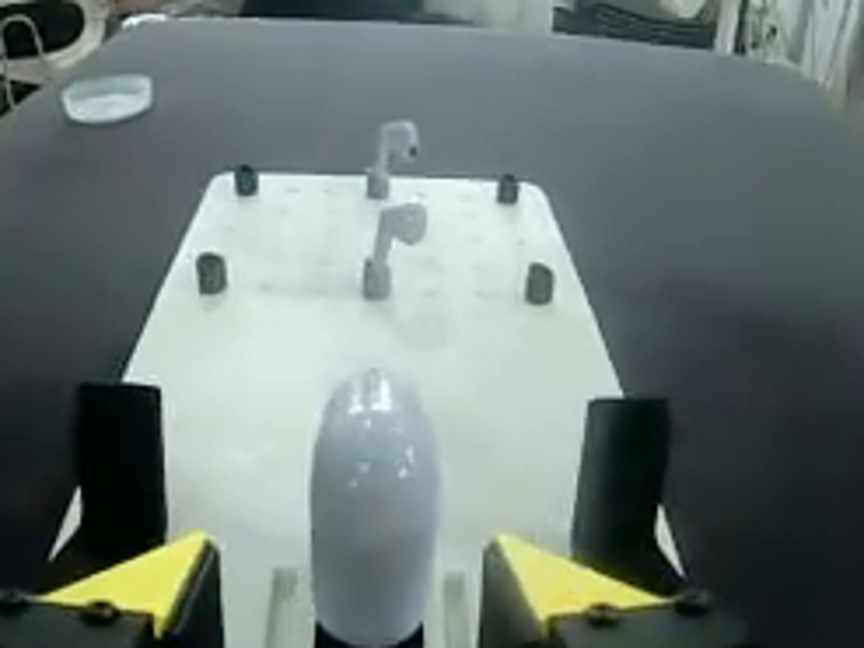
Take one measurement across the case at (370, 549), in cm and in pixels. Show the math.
Real size ≈ 2.2 cm
Edge pixels: (309, 549), (435, 549)
Apparent size = 435 − 309 = 126 px
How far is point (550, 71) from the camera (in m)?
0.55
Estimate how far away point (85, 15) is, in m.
1.57
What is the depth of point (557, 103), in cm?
48.0
